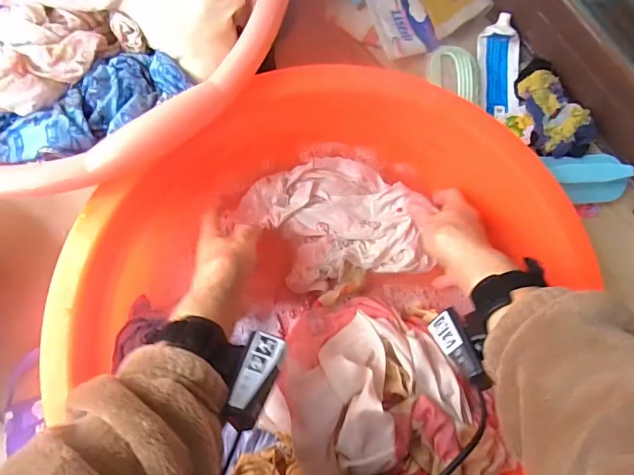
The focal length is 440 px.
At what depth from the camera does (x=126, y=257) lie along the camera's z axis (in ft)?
1.500

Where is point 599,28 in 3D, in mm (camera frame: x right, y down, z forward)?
(296, -218, 455)

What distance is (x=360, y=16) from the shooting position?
523mm

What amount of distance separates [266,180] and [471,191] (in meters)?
0.242

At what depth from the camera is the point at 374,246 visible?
0.528 metres

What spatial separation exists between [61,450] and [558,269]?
453 millimetres

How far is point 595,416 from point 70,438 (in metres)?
0.287

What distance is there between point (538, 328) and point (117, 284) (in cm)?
38.8

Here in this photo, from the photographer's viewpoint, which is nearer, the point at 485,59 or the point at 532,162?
the point at 532,162

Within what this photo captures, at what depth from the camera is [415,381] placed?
41.4cm

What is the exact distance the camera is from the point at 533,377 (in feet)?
0.871

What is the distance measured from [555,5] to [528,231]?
0.244 m

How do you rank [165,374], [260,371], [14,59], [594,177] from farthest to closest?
[594,177], [14,59], [260,371], [165,374]

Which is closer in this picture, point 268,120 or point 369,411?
point 369,411

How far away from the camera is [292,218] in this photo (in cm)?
52.9

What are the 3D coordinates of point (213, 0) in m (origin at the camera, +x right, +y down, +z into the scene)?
(-0.105, -0.241, 0.459)

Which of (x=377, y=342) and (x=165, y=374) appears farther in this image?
(x=377, y=342)

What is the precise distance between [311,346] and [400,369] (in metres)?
0.089

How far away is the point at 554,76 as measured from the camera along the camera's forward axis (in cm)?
51.0

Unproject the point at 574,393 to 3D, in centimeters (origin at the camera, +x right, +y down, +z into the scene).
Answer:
(14.7, 8.9, 24.4)

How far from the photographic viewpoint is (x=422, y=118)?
470mm

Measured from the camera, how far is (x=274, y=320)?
0.517 m

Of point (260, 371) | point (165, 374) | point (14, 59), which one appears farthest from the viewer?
point (14, 59)
